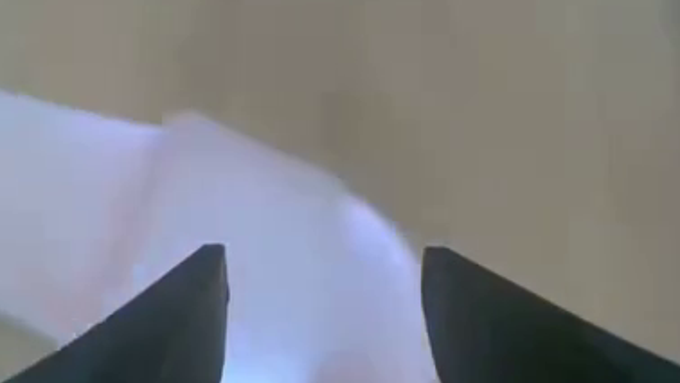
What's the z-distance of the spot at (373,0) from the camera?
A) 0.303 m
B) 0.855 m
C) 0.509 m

A) 0.303 m

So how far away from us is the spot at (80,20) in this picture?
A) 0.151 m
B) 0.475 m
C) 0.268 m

C) 0.268 m

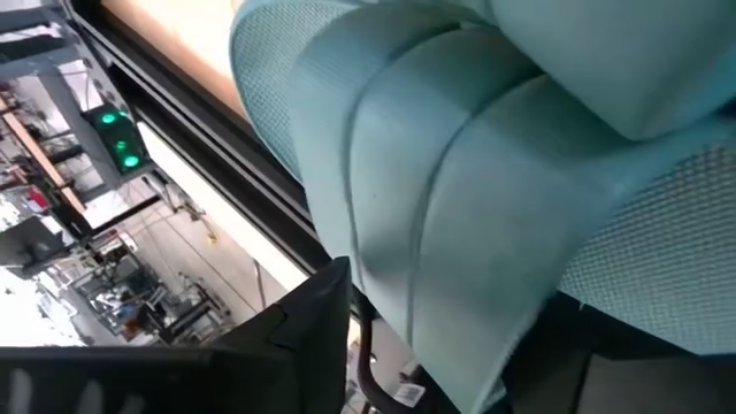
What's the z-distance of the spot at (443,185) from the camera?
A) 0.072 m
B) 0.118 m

A) 0.072 m

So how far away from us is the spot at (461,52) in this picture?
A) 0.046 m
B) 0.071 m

B) 0.071 m

